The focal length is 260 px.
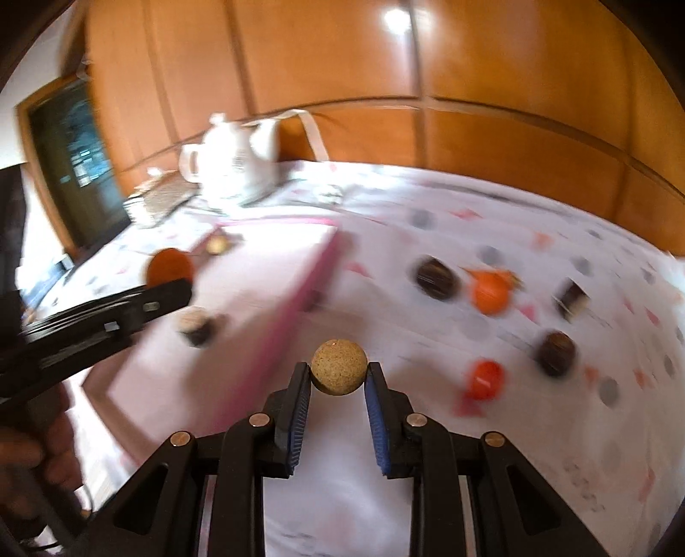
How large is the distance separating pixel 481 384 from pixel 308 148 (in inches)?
20.78

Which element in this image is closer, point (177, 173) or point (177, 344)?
point (177, 344)

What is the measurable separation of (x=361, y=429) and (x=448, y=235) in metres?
0.25

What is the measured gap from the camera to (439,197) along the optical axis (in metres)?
0.37

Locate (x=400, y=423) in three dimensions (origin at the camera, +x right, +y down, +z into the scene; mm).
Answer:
(21, 41, 79)

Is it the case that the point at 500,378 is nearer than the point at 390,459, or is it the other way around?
the point at 390,459

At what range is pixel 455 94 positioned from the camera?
0.29 m

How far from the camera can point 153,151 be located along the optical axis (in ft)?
2.35

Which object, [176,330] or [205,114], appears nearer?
[176,330]

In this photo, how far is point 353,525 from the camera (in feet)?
0.37

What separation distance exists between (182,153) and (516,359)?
96.9cm

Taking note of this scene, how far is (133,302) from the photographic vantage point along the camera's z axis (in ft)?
0.34

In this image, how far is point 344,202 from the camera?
397 millimetres

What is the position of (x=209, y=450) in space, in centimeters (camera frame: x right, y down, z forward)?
(-4.0, 4.7, 6.5)

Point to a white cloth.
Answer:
(556,443)

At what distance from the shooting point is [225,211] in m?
0.47

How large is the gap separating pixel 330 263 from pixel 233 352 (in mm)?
137

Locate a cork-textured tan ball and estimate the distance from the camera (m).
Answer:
(339, 366), 0.110 m

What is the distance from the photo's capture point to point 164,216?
1.800 ft
